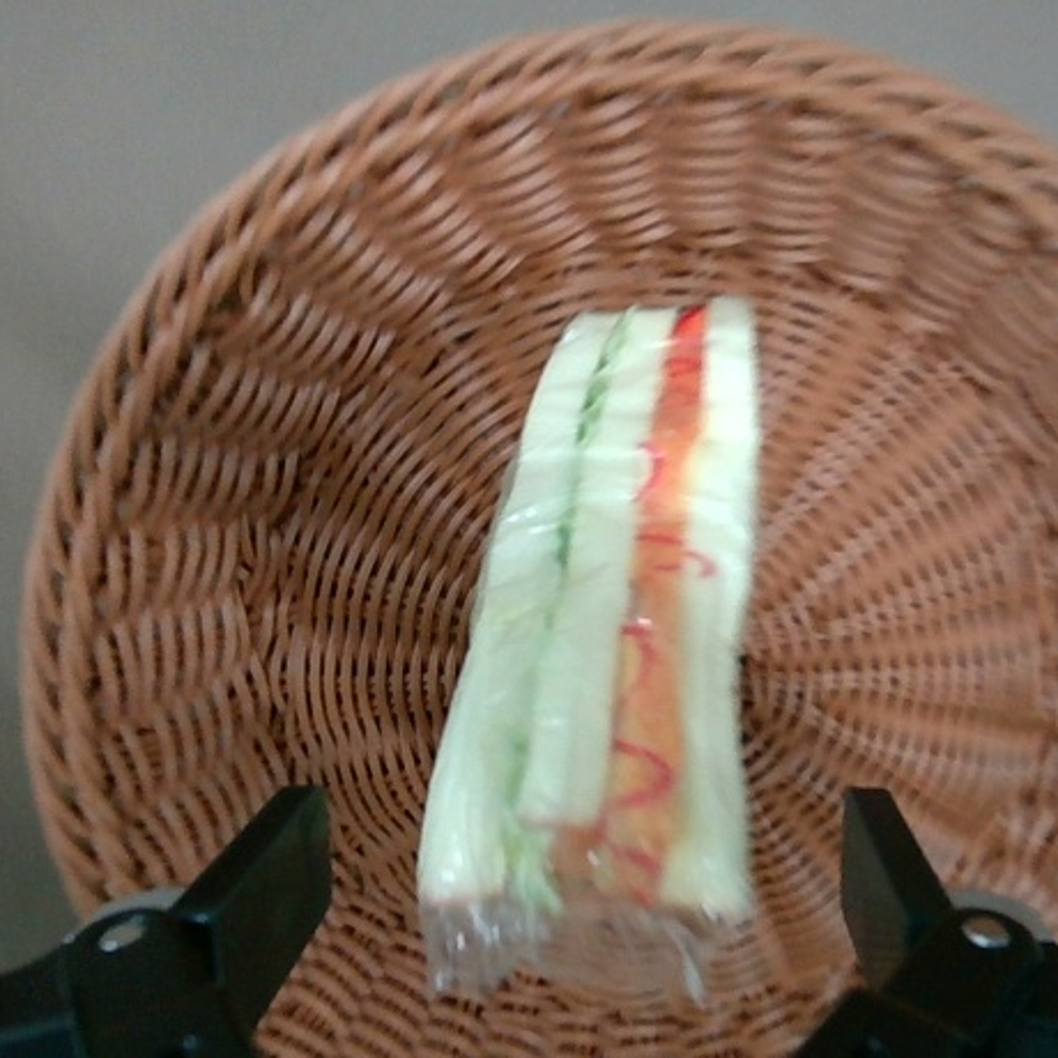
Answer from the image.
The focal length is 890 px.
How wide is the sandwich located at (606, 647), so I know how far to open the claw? 0.048 metres
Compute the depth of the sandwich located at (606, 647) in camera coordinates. 0.151 metres
